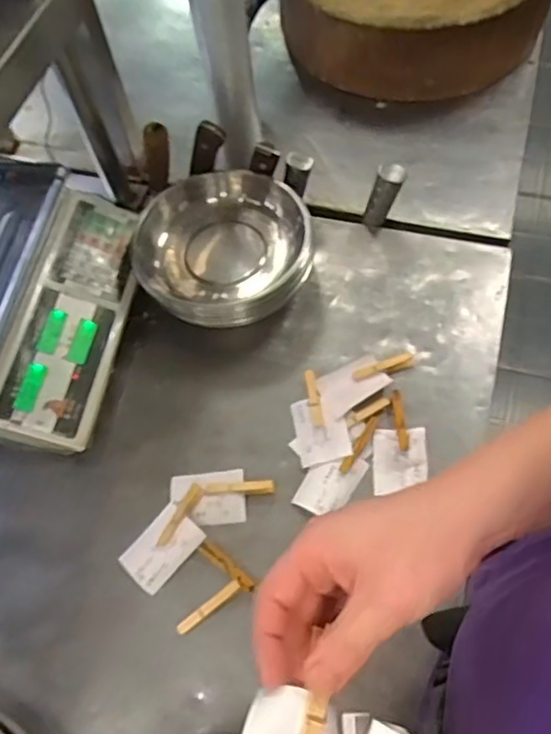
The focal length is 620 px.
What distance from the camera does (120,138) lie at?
0.837 m

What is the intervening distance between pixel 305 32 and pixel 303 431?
2.061ft

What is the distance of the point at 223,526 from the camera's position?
638 mm

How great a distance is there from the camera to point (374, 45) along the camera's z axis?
87.0cm

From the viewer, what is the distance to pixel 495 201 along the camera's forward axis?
0.821 m

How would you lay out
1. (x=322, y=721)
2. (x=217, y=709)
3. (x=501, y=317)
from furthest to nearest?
(x=501, y=317) > (x=217, y=709) > (x=322, y=721)

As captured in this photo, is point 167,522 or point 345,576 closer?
point 345,576

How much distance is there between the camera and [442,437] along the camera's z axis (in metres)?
0.671

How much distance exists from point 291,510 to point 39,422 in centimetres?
27.8

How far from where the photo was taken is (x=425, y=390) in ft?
2.269

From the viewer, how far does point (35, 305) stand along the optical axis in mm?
694

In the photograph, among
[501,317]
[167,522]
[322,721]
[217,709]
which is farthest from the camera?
[501,317]

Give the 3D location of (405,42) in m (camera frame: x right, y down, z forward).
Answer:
(0.180, -0.450, 0.859)

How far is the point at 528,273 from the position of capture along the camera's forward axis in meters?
1.649

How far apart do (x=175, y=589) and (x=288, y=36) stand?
846 millimetres

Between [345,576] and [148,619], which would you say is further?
[148,619]

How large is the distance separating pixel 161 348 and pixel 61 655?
348mm

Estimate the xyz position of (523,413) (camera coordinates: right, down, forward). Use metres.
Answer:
(0.603, 0.114, 1.494)

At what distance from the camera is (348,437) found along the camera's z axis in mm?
663

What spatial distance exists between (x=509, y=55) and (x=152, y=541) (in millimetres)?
901

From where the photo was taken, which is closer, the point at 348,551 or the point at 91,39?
the point at 348,551

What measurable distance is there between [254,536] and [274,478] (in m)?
0.063

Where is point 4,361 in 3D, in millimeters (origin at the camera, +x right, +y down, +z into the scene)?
(-287, -6, 659)
